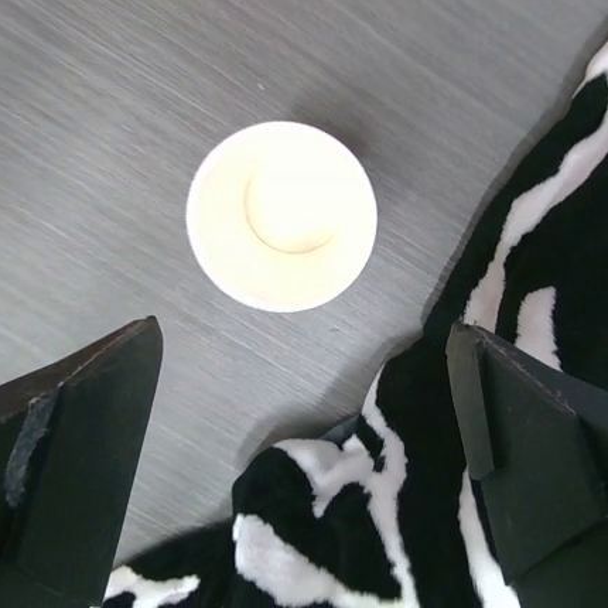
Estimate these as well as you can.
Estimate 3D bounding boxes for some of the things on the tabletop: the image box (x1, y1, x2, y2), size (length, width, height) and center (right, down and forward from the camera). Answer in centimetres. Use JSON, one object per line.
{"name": "white round cup", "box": [187, 122, 378, 312], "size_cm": [8.7, 8.6, 10.3], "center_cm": [-0.8, -5.2, 30.6]}

